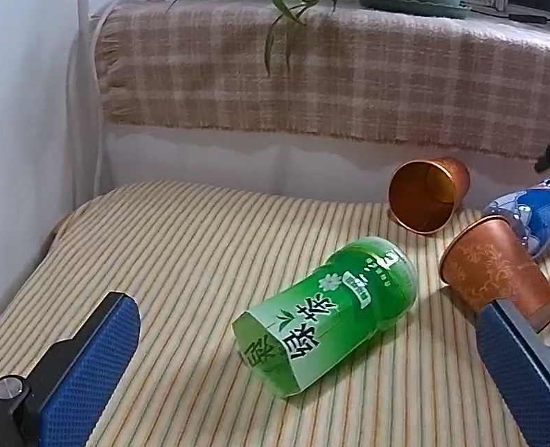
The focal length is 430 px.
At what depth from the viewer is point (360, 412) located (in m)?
0.241

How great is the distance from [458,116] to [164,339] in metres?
0.351

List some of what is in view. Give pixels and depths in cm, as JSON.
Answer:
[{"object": "green cup", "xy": [325, 314], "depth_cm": 24.0}, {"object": "plaid-covered ledge", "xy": [336, 69], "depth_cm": 40.3}, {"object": "blue-orange cup", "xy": [538, 211], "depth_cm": 31.6}]

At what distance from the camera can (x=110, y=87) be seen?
1.483 ft

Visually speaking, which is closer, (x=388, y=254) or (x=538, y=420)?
(x=538, y=420)

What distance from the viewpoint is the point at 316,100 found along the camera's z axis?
1.392 ft

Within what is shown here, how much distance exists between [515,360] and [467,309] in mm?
248

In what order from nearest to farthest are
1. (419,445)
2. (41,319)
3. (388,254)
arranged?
1. (419,445)
2. (388,254)
3. (41,319)

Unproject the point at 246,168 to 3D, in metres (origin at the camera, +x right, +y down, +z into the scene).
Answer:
(-0.033, -0.063, 0.487)

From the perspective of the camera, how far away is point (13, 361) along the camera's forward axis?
26.0cm

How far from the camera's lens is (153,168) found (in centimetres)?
50.6

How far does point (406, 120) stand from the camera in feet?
1.368

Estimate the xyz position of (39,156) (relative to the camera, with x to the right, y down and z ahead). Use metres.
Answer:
(-0.252, -0.066, 0.402)

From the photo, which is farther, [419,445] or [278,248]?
[278,248]

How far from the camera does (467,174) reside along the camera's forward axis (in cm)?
41.5

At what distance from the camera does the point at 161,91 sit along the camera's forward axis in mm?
446

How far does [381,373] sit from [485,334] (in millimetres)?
179

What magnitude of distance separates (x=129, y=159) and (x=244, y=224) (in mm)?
190
